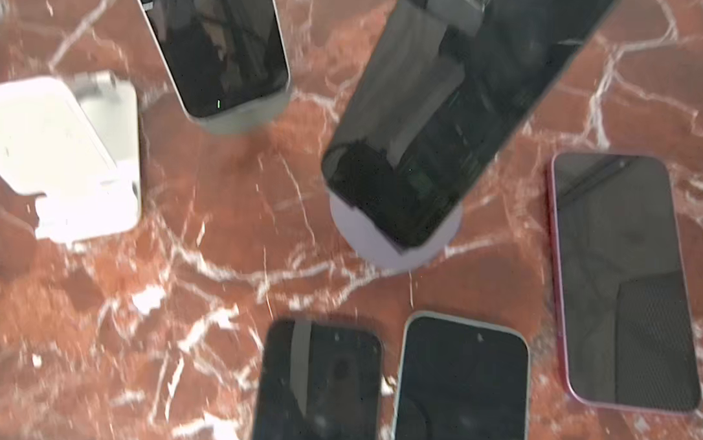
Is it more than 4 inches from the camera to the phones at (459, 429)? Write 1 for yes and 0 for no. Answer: 1
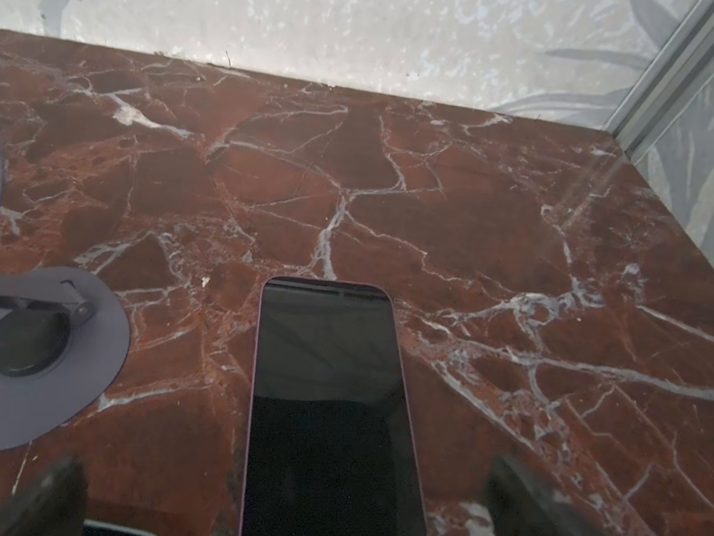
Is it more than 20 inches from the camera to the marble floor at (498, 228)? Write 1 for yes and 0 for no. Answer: 0
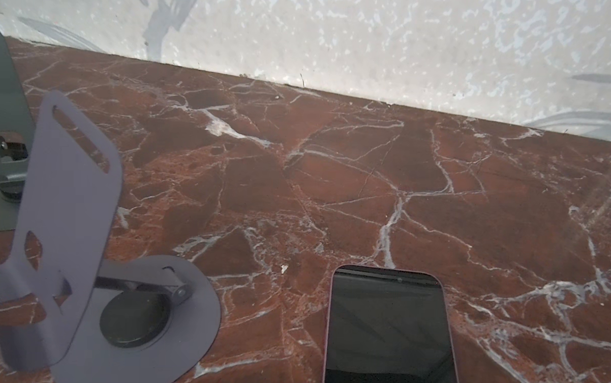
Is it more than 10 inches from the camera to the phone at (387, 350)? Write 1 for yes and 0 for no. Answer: 0
